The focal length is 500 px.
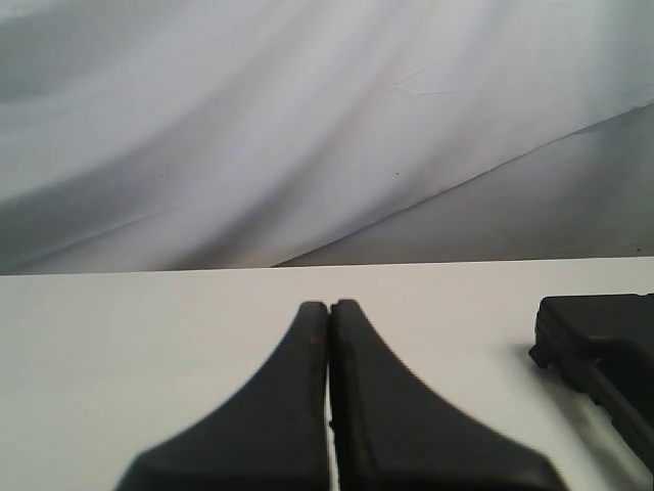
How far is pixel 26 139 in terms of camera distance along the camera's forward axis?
2.866 ft

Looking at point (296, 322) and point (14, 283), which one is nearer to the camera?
point (296, 322)

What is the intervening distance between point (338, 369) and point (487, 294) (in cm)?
57.9

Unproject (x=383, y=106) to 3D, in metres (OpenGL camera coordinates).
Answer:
(0.105, 0.208, -0.903)

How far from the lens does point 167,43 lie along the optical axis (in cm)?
84.2

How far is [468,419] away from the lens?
0.066 m

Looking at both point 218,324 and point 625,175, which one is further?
point 625,175

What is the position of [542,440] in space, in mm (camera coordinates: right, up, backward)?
(173, -173, -405)

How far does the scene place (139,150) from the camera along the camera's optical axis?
2.929 ft

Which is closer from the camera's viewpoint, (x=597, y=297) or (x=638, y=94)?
(x=597, y=297)

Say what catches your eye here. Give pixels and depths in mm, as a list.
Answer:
- case (603,348): 437 mm

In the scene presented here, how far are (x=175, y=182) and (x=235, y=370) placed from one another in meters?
0.505

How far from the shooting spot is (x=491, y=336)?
54.9cm

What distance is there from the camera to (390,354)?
0.296 feet

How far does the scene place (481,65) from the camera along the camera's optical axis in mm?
894

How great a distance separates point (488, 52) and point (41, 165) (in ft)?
2.646

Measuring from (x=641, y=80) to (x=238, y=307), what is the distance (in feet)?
2.681

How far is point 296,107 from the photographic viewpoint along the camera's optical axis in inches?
35.00
